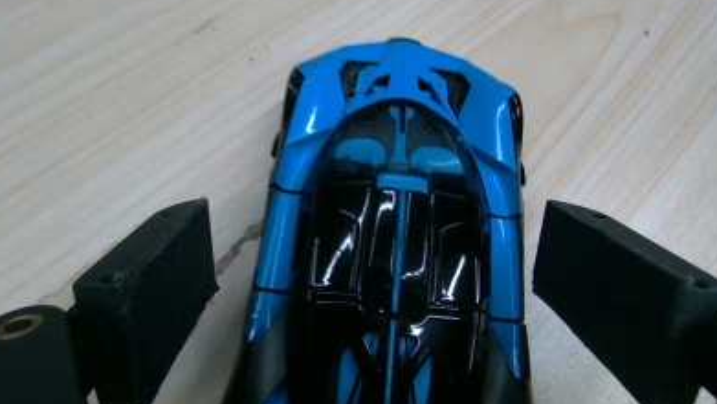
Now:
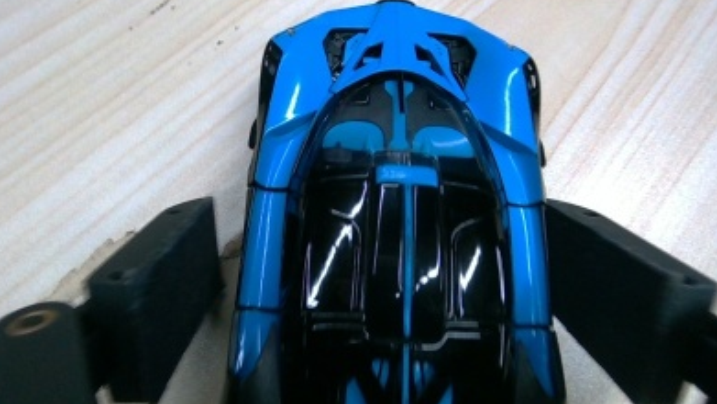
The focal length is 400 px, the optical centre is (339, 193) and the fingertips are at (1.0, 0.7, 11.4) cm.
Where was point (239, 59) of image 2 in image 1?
[267, 74]
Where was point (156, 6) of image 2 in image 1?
[200, 27]
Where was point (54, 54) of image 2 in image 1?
[111, 63]
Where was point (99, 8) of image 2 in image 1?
[151, 26]
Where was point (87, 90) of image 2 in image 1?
[137, 94]
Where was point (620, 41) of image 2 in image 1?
[602, 73]
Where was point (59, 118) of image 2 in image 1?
[112, 115]
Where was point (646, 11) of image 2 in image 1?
[625, 49]
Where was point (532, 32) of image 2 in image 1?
[524, 62]
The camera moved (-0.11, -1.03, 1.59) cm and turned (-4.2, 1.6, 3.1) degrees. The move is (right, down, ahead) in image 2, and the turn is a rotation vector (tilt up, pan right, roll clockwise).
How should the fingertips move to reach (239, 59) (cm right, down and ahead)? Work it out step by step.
In image 1: (267, 74)
Lens distortion: small
Corrected for the turn = (267, 74) rotated by (4.2, -1.6, -3.1) degrees = (246, 45)
Shift in y = 45 - 59 = -14 px
Pixels from centre = 45 - 193 = -148 px
Depth = (focal length · move down - pixels from centre · move ahead) / shift = (400 · (-1.03) - (-148) · 1.59) / (-14) = (-412 - (-235.32)) / (-14) = -176.68 / (-14) = 12.6 cm
Right of the camera = (x - centre x) · depth / focal length = (239 - 339) · 12.6 / 400 = -3.1 cm
Down from the camera = (y - centre y) · depth / focal length = (59 - 193) · 12.6 / 400 = -4.2 cm
Offset = (right, down, depth) - fingertips = (-3.1, -4.2, 12.6) - (1.0, 0.7, 11.4) = (-4.1, -4.9, 1.2) cm
Would the fingertips close on that exact spot? no
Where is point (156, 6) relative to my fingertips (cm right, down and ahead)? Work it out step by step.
In image 1: (200, 27)
Lens distortion: small
Corrected for the turn = (200, 27) rotated by (4.2, -1.6, -3.1) degrees = (172, -2)
Shift in x = 172 - 156 = 16 px
Pixels from centre = 172 - 339 = -167 px
Depth = (focal length · move right - pixels from centre · move ahead) / shift = (400 · (-0.11) - (-167) · 1.59) / 16 = (-44 - (-265.53)) / 16 = 221.53 / 16 = 13.8 cm
Right of the camera = (x - centre x) · depth / focal length = (156 - 339) · 13.8 / 400 = -6.3 cm
Down from the camera = (y - centre y) · depth / focal length = (6 - 193) · 13.8 / 400 = -6.5 cm
Offset = (right, down, depth) - fingertips = (-6.3, -6.5, 13.8) - (1.0, 0.7, 11.4) = (-7.3, -7.2, 2.4) cm
Would the fingertips close on that exact spot? no
